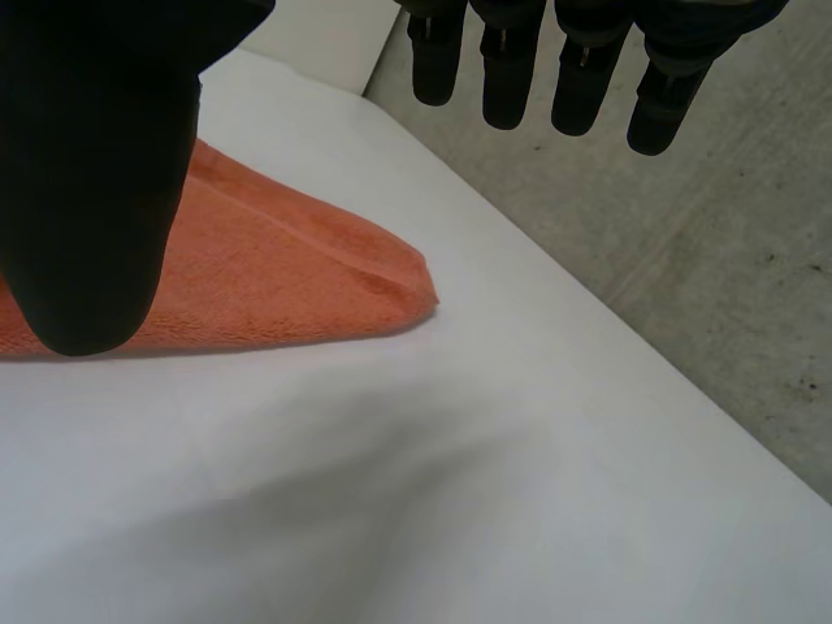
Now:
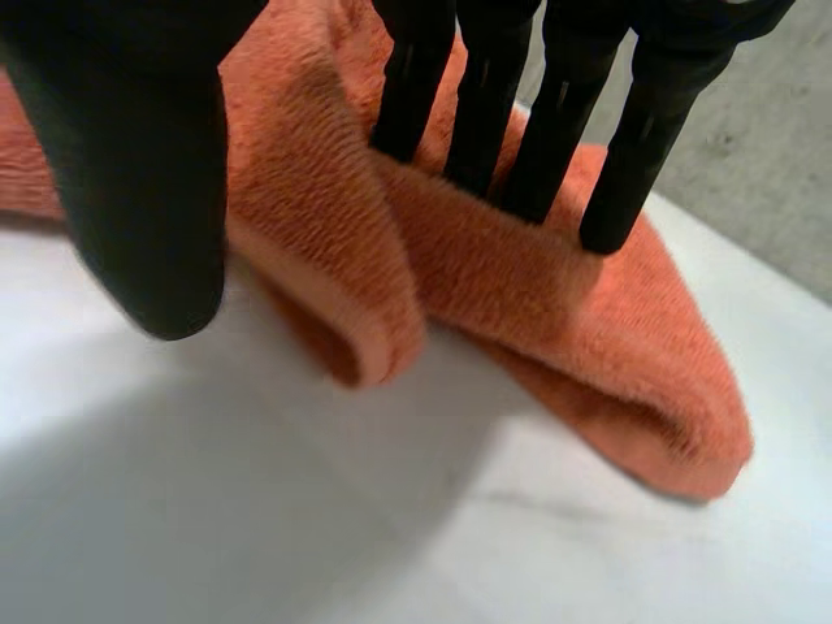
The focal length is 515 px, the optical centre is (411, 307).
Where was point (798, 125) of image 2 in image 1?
out of view
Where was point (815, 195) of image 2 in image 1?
out of view
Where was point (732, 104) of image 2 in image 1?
[819, 357]
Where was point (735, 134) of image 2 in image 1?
[821, 385]
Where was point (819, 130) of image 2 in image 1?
out of view
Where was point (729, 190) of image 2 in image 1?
[813, 438]
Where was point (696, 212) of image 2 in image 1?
[775, 450]
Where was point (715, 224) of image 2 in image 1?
[796, 467]
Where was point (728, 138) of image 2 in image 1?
[813, 387]
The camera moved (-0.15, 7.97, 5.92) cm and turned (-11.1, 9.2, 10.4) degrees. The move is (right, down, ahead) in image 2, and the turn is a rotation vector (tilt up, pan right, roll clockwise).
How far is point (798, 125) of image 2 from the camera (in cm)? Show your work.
Same point in image 1: out of view, so can't triangulate
Depth by eye ≈ 48.2 cm
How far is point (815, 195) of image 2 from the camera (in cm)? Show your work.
Same point in image 1: out of view, so can't triangulate
Depth by eye ≈ 49.3 cm
